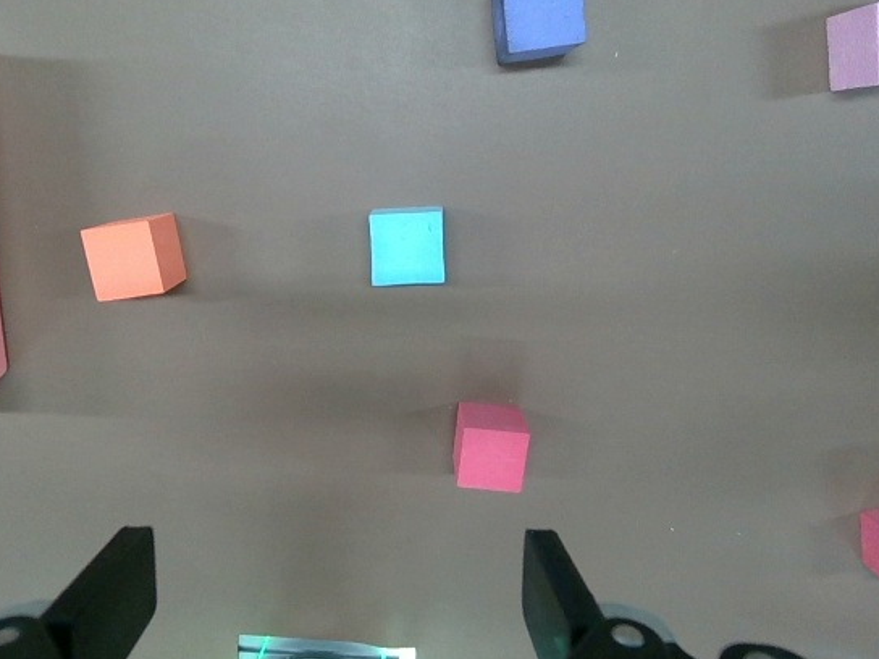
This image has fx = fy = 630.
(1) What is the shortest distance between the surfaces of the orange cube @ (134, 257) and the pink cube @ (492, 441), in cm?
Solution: About 27.6 centimetres
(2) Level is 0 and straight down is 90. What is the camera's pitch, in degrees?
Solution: About 73 deg
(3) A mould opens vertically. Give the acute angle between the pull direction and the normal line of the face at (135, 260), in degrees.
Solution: About 2 deg
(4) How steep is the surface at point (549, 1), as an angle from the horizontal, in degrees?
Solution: About 3 deg
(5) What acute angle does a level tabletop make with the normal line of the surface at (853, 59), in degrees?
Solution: About 6 deg
